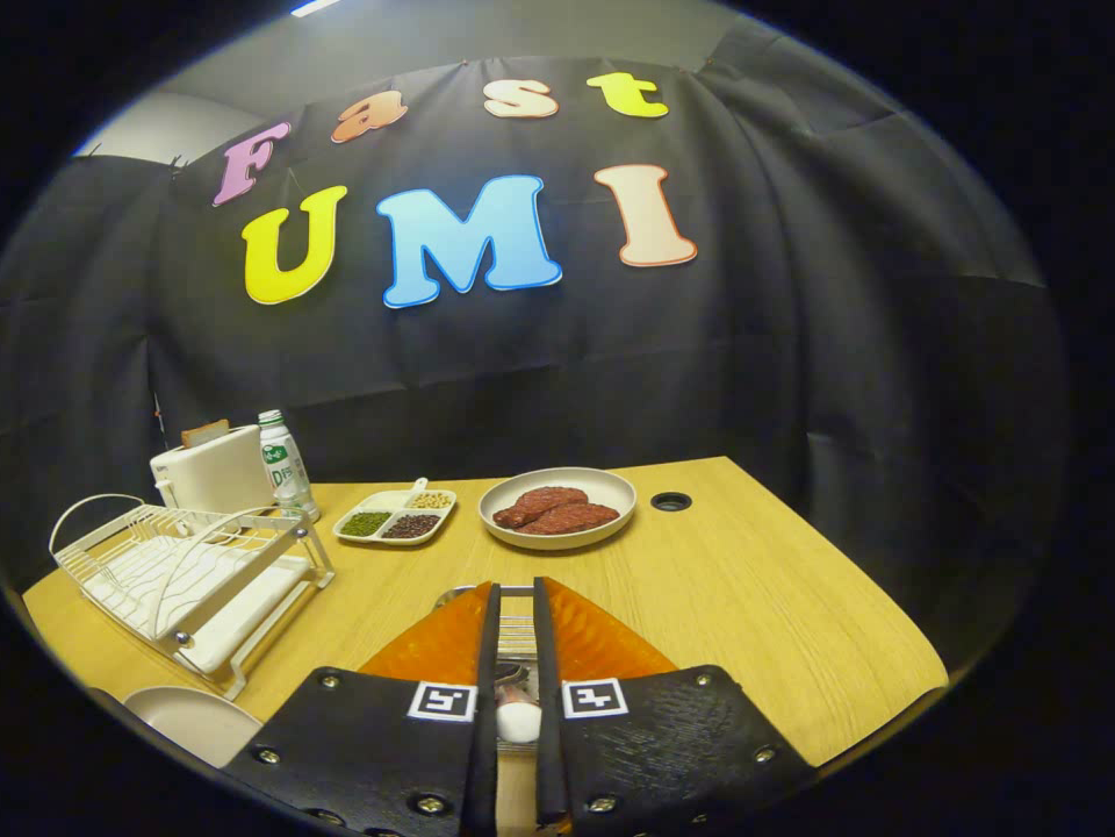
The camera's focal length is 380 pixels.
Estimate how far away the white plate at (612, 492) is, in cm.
48.1
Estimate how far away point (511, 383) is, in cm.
71.2
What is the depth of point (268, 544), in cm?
28.6
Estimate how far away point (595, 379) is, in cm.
70.3
